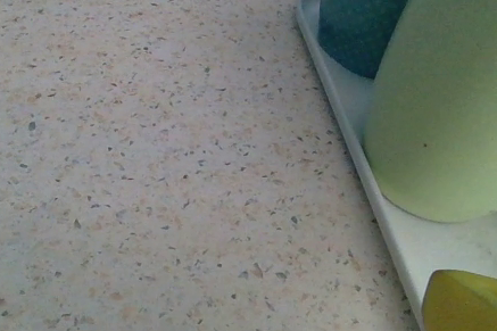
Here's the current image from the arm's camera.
> pointing at the mug at (463,131): required horizontal and vertical move
Measure in centimeters.
right by 8.4 centimetres; up by 0.8 centimetres
> The mug at (463,131): still ahead of the fingertips after they advance 10 centimetres in the direction they face?
no
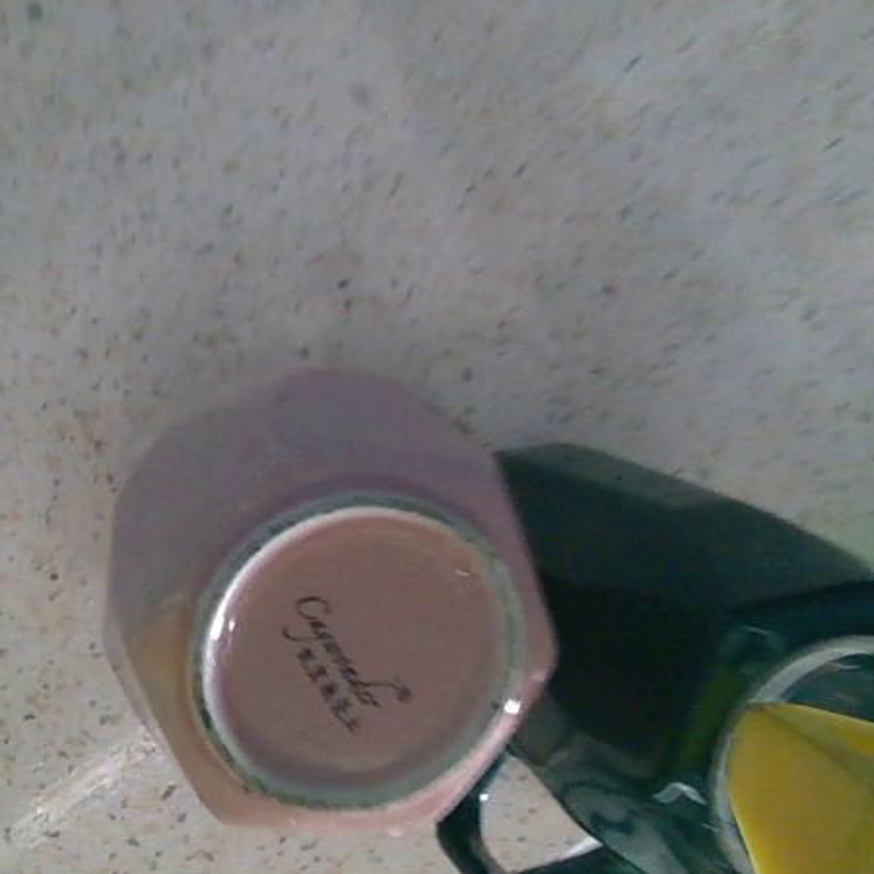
> The dark green mug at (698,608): still ahead of the fingertips after they advance 7 centimetres in the direction they face?
no
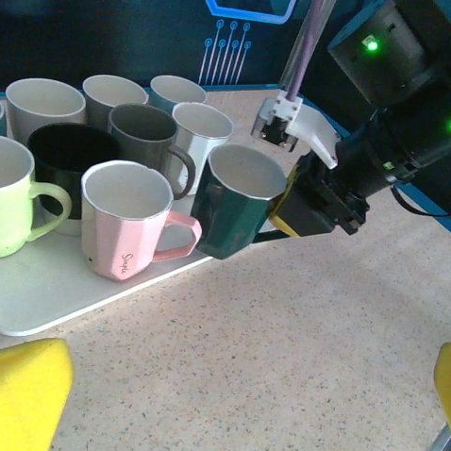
> The dark green mug: still ahead of the fingertips after they advance 12 centimetres in the direction they face?
yes
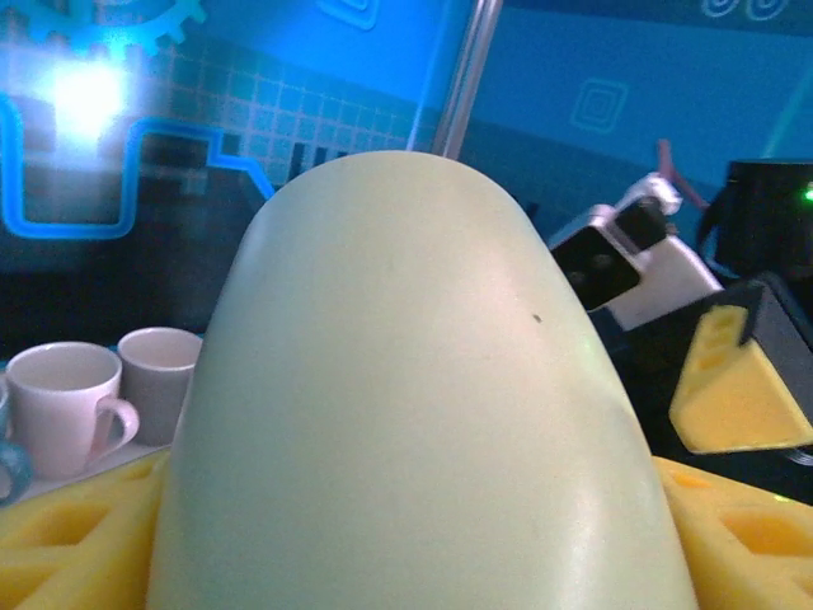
> The light blue mug: still ahead of the fingertips after they advance 40 centimetres in the direction they face?
no
